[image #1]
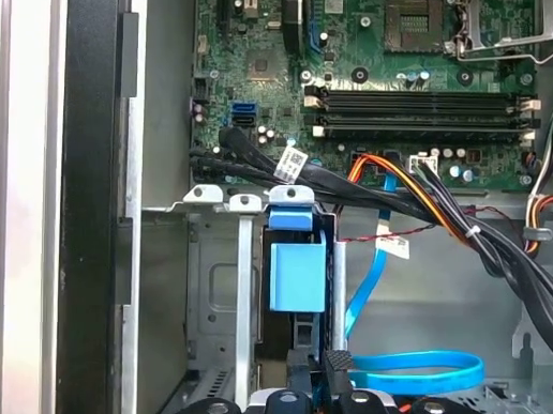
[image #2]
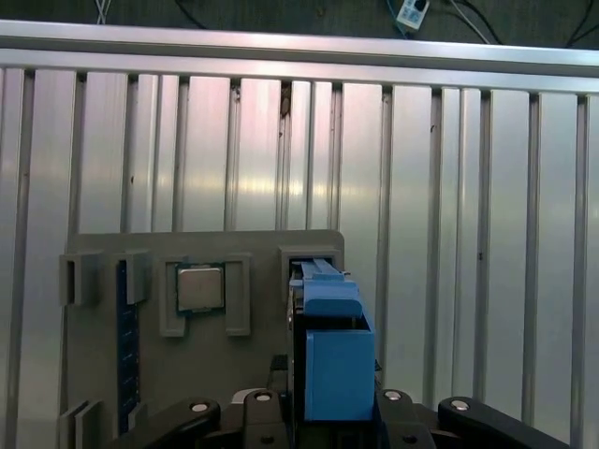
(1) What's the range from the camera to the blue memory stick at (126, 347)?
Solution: 26.1 cm.
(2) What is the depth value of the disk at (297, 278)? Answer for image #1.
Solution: 16.2 cm.
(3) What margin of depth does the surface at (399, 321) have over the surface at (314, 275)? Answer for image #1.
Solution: 15.2 cm.
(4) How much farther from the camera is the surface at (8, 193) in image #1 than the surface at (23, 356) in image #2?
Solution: 5.8 cm.
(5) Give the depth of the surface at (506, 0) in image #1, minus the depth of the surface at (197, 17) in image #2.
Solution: -84.2 cm.
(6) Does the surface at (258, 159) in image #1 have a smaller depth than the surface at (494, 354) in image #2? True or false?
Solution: True.
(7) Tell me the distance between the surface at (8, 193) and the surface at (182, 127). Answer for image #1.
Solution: 16.3 cm.
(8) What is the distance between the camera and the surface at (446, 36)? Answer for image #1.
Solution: 29.9 cm.
